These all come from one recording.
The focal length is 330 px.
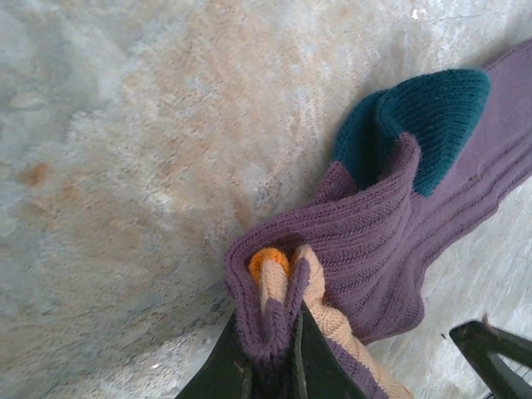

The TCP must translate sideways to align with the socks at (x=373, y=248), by 3.2 centimetres to the right.
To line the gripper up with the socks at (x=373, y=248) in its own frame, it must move 1.5 centimetres up.
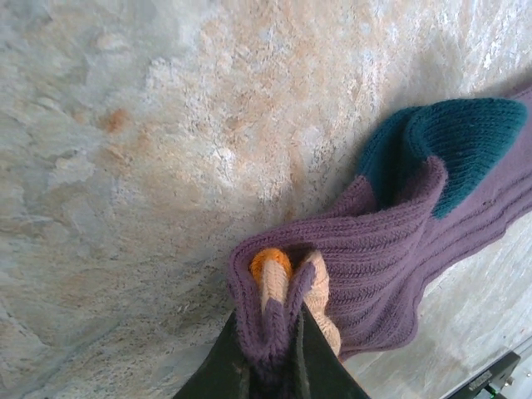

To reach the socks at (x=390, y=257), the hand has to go right.
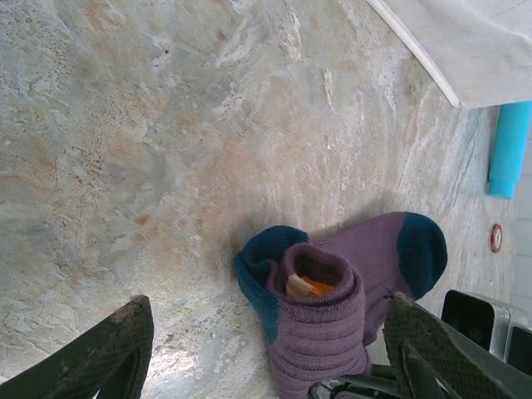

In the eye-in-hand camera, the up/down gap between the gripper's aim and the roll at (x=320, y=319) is 3.7 centimetres down.
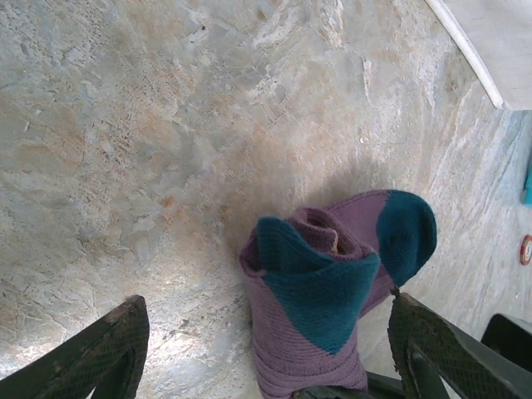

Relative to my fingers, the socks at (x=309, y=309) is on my right.
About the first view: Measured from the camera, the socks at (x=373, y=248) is 9.9 centimetres away.
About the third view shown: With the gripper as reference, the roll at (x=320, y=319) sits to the right.
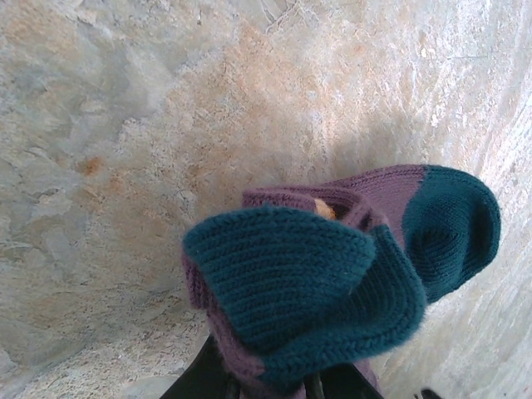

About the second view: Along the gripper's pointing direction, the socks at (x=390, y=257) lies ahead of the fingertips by 1.1 centimetres.
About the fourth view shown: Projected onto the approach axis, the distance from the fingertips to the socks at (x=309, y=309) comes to 1.9 centimetres.
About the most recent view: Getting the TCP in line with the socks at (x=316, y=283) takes 1.0 centimetres to the right and 2.5 centimetres up.
